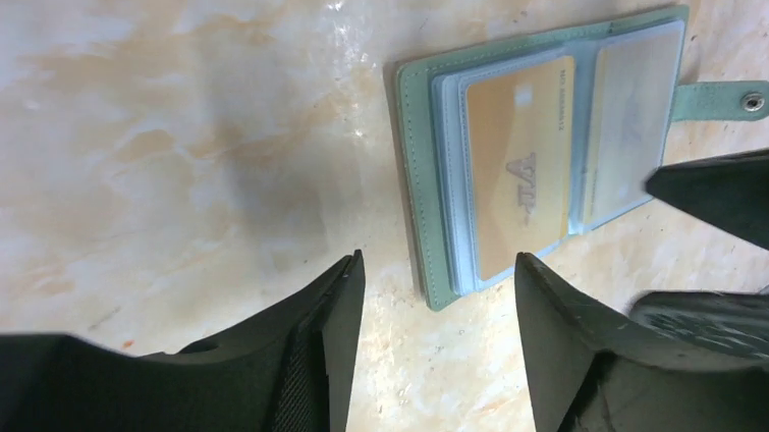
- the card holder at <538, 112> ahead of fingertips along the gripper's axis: 2.3 inches
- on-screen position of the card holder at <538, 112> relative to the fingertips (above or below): above
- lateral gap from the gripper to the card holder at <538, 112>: right by 1.5 inches
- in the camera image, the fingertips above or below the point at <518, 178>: below
